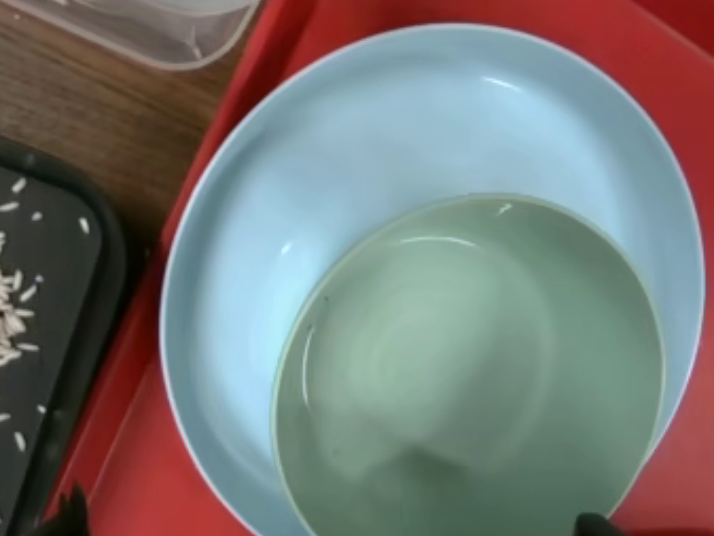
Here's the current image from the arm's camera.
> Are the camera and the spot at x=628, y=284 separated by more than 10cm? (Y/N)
Y
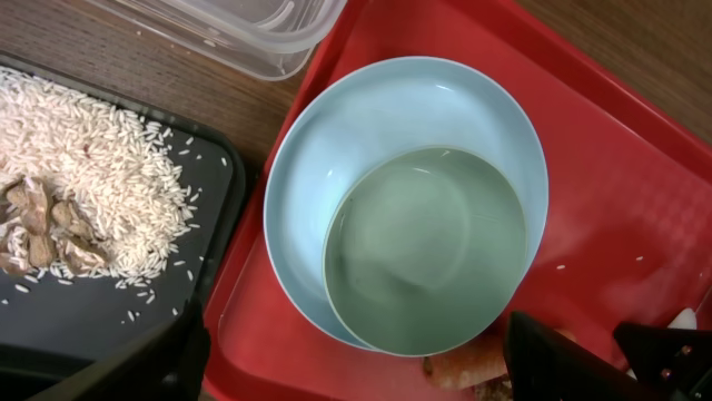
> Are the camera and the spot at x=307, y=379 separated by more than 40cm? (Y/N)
N
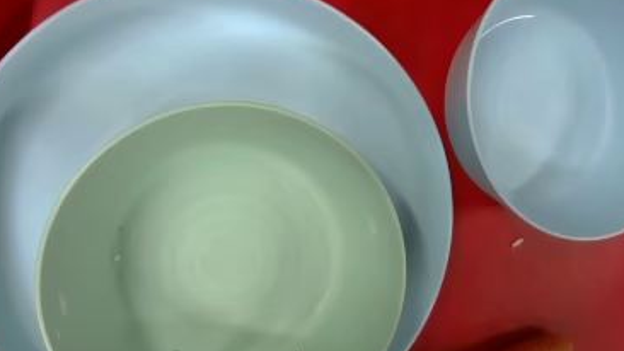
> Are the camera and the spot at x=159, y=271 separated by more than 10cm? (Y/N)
Y
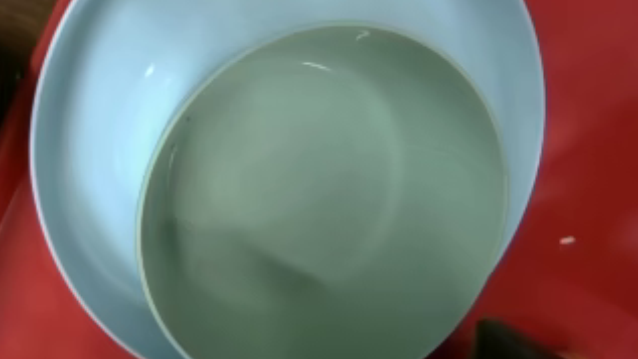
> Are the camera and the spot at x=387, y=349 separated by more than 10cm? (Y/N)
Y
